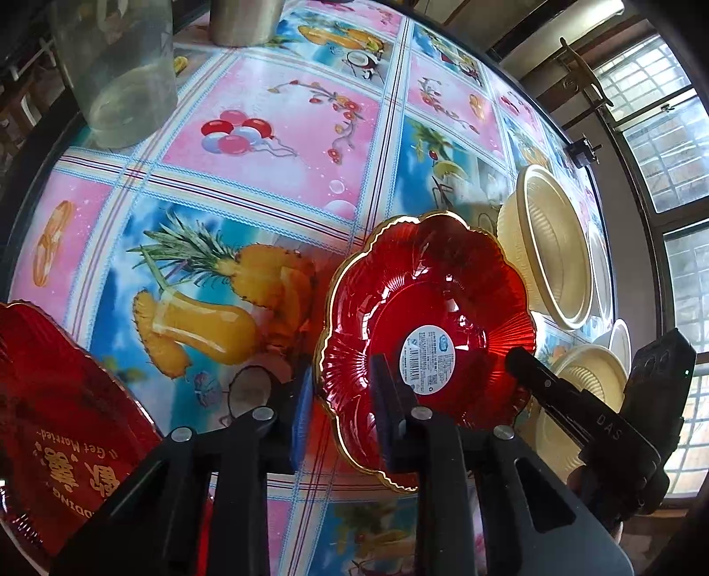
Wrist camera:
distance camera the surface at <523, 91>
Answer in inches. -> 13.6 inches
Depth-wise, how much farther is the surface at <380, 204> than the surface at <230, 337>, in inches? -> 1.6 inches
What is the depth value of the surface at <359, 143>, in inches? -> 6.7 inches
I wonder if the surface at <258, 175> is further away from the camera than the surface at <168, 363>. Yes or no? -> Yes
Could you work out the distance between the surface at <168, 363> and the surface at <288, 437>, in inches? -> 3.2 inches
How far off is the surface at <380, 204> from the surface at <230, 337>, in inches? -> 4.6 inches
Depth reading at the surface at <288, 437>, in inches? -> 2.8 inches
